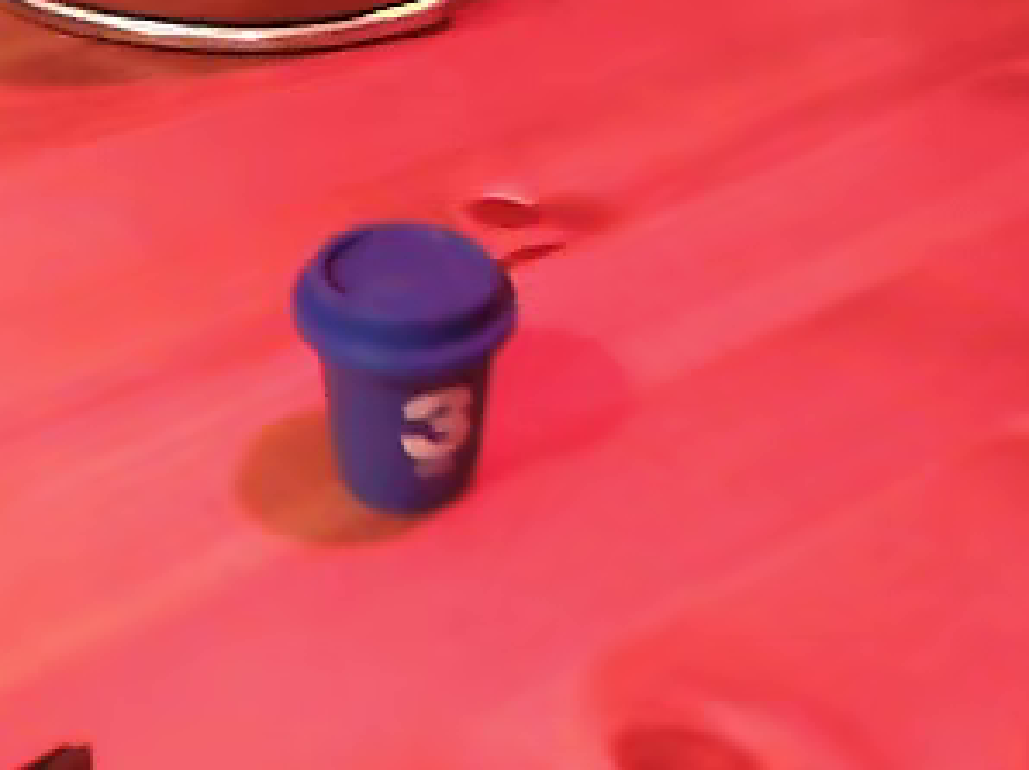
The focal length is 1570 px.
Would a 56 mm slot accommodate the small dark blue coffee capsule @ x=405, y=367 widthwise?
yep

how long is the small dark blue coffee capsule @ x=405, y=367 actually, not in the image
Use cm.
4.7 cm

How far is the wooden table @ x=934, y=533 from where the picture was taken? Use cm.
26.4 cm

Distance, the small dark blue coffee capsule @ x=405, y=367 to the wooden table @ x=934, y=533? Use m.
0.096 m

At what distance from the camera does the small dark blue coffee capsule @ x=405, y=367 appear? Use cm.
23.5 cm

